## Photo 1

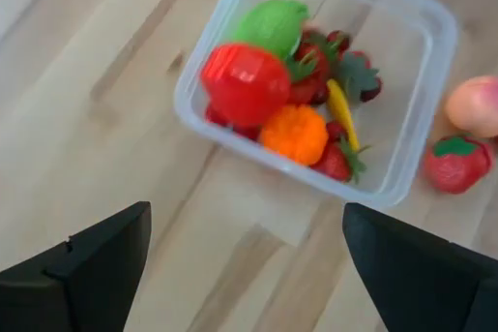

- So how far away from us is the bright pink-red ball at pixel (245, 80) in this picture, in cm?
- 21.1 centimeters
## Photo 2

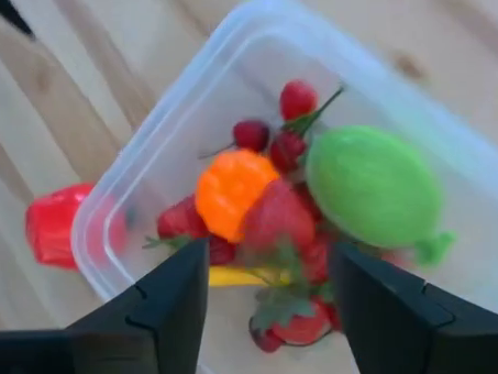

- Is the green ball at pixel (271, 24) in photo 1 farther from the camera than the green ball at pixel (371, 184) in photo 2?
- Yep
